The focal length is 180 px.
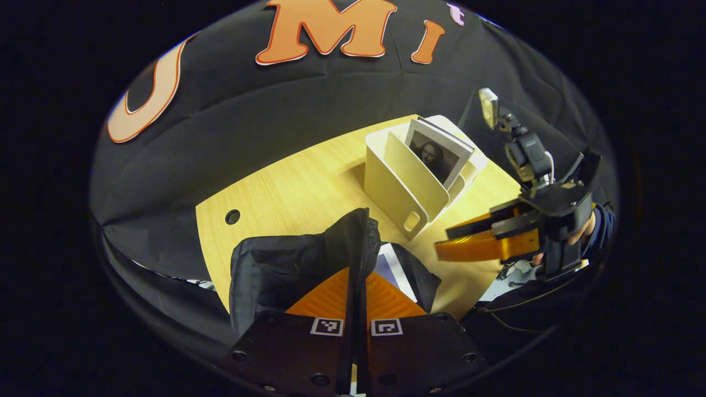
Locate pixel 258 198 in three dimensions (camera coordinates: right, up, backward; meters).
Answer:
(-0.305, 0.013, -0.515)

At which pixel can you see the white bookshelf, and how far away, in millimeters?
(386, 187), 421 millimeters

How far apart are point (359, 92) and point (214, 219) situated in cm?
70.3

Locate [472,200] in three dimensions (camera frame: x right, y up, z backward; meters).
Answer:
(0.428, 0.003, -0.525)

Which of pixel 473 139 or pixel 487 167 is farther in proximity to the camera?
pixel 473 139

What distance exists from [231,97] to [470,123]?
1.22m

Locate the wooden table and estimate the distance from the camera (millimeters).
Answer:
(287,193), 530 millimeters

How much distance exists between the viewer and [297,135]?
0.55 m

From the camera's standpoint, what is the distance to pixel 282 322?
0.201 ft

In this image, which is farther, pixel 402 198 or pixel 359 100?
pixel 359 100

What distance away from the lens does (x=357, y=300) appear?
95 mm

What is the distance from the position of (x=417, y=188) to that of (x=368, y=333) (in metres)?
0.43

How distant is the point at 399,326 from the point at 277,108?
1.802 ft

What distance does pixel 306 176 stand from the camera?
1.873 ft

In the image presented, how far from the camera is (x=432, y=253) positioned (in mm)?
430

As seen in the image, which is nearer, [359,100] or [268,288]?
[268,288]

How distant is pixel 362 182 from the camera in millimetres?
564

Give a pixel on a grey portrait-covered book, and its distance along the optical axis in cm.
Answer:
(438, 154), 37.2 cm

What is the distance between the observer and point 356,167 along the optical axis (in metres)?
0.60

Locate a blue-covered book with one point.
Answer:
[392,263]

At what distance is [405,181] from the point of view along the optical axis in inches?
18.55

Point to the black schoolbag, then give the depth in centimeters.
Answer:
(276, 264), 33.8 centimeters
